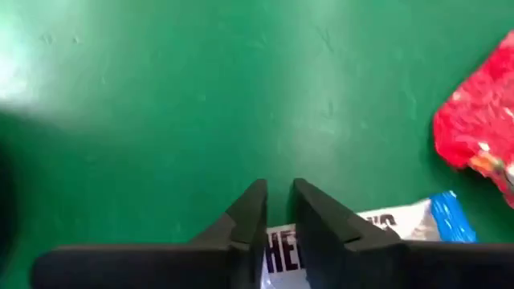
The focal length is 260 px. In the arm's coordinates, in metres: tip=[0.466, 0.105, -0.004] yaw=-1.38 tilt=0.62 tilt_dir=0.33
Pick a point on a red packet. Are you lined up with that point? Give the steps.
Red packet: at (474, 119)
Where the gripper would land if lowered vertically: (282, 192)
Gap right in the picture ≈ 0.078 m
Gap up in the picture ≈ 0.028 m
Picture right, in the arm's axes = (cos(yaw), sin(yaw)) = (cos(-1.38), sin(-1.38)) = (0.190, -0.982)
Picture up, in the arm's axes = (-sin(yaw), cos(yaw)) = (0.982, 0.190)
Move = gap right × picture right + gap up × picture up = 0.078 × (0.190, -0.982) + 0.028 × (0.982, 0.190) = (0.042, -0.071) m
Goal = tip + move = (0.466, 0.105) + (0.042, -0.071) = (0.508, 0.034) m
Distance to move = √(0.042² + (-0.071)²) = 0.082 m
Lined up (within 0.02 m)? 0.082 ≥ 0.02, so no
